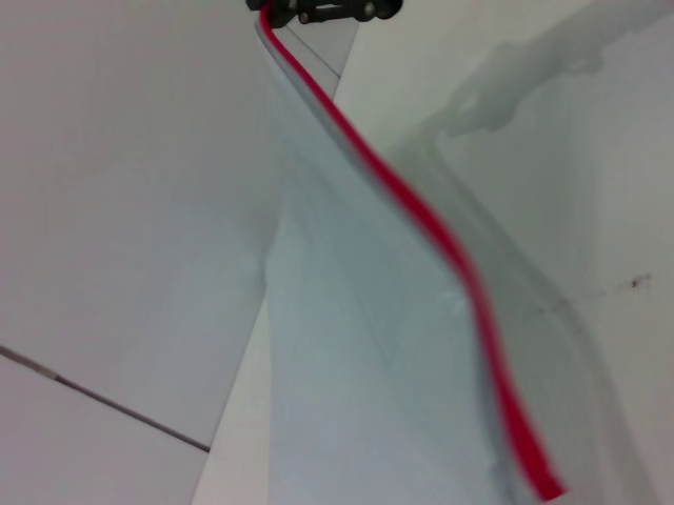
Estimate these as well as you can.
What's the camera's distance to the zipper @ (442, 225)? ~370 millimetres
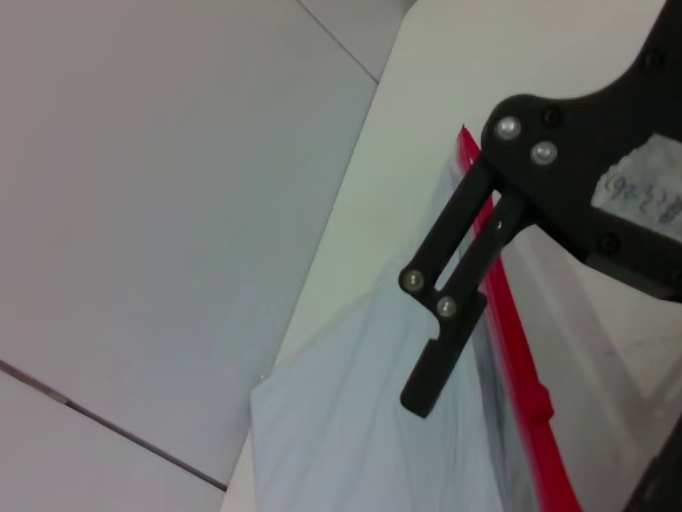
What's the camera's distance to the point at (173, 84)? ~465 millimetres
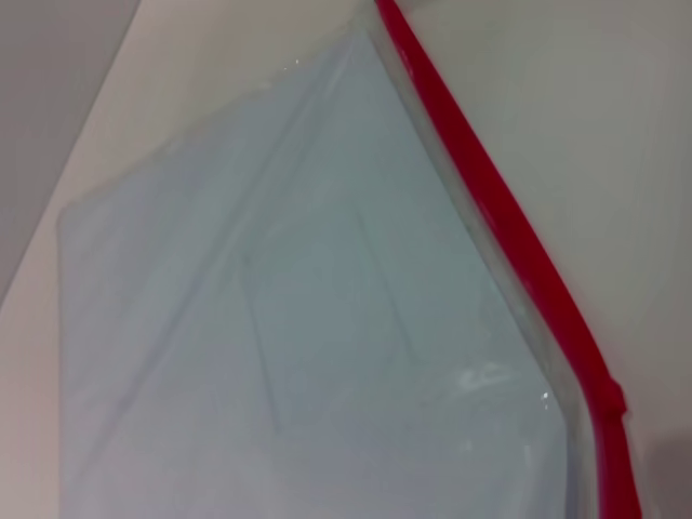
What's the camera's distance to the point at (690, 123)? ~226 millimetres
